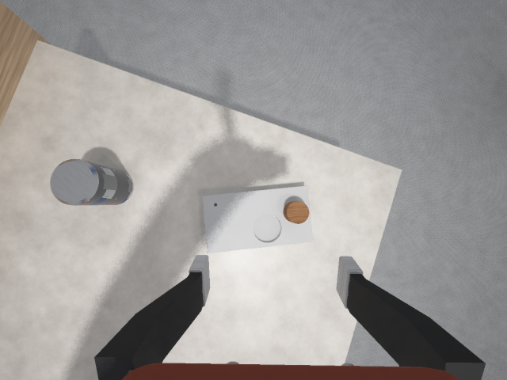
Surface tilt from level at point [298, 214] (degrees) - 0 deg
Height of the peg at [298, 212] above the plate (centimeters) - 3.4cm
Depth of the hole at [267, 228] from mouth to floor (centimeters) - 0.8cm
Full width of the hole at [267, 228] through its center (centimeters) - 5.2cm
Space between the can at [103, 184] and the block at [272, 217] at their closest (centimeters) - 13.4cm
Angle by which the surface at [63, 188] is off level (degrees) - 0 deg
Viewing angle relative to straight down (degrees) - 5 deg
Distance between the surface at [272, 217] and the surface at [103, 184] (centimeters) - 27.8cm
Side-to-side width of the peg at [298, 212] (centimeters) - 3.8cm
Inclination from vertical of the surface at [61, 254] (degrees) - 90 deg
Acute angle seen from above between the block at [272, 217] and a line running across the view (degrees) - 6 deg
